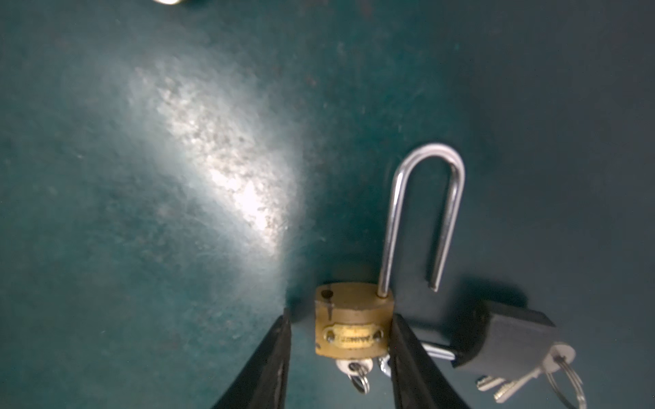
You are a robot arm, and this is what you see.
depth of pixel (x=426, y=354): 72 mm.
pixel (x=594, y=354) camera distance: 108 mm.
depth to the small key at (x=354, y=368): 101 mm.
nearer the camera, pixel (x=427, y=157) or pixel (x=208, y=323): Pixel (x=427, y=157).
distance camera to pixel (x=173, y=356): 109 mm.
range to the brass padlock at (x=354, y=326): 84 mm.
